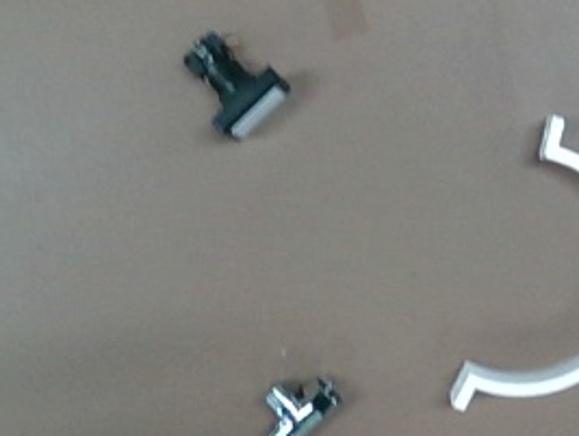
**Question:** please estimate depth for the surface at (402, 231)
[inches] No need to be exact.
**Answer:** approx. 21 in

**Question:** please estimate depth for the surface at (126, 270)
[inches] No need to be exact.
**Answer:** approx. 22 in

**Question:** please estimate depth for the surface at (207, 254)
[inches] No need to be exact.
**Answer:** approx. 22 in

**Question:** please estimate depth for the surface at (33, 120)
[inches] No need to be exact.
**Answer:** approx. 22 in

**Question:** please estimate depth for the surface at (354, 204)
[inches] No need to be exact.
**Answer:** approx. 21 in

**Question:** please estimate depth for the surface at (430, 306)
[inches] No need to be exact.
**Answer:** approx. 21 in

